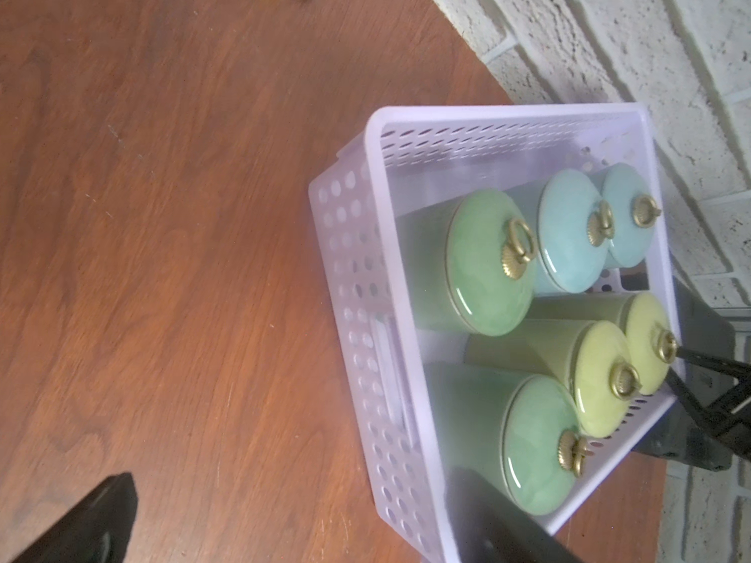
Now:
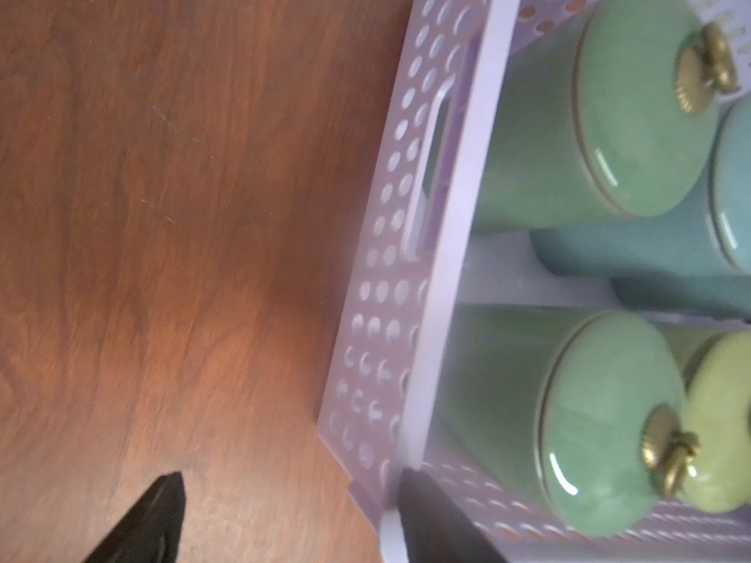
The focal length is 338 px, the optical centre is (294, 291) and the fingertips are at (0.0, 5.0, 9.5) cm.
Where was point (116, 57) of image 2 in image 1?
[83, 83]
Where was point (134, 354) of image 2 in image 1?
[58, 321]
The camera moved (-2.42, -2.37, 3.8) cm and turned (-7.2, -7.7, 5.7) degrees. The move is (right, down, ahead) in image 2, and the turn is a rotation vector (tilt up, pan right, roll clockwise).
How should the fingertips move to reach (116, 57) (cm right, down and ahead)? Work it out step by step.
Match in image 1: (83, 83)
Lens distortion: small, but non-square pixels can throw off triangulation
Depth ≈ 14.2 cm
Right of the camera ≈ -7.5 cm
Down from the camera ≈ -9.2 cm
Offset = (right, down, depth) − fingertips = (-7.5, -9.2, 14.2) − (0.0, 5.0, 9.5) = (-7.5, -14.2, 4.7) cm
Between the fingers? no
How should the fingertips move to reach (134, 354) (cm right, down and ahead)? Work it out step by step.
Match in image 1: (58, 321)
Lens distortion: small
Without the rotation = (58, 321) rotated by (7.2, 7.7, -5.7) degrees = (123, 297)
Disparity in y = 297 − 354 = -57 px
Pixels from centre = 297 − 291 = 6 px
Depth = (focal length × move down − pixels from centre × move ahead) ÷ disparity = (338 × (-2.37) − 6 × 3.8) ÷ (-57) = (-801.06 − 22.8) ÷ (-57) = -823.86 ÷ (-57) = 14.5 cm
Right of the camera ≈ -6.9 cm
Down from the camera ≈ 2.5 cm
Offset = (right, down, depth) − fingertips = (-6.9, 2.5, 14.5) − (0.0, 5.0, 9.5) = (-6.9, -2.5, 5.0) cm
Between the fingers? no
